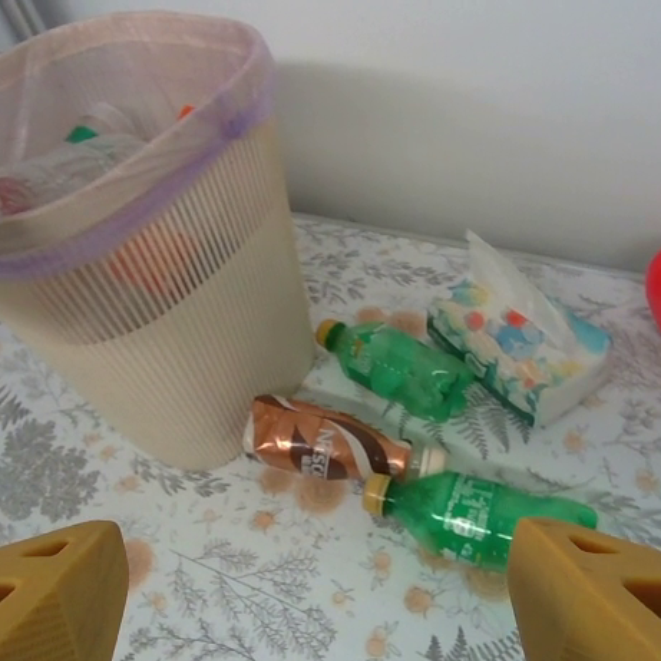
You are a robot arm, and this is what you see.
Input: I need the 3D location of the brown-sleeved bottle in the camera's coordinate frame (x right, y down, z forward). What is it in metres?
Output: (0.011, 0.078, 0.445)
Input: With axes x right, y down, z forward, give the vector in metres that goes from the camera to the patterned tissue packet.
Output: (0.170, -0.004, 0.464)
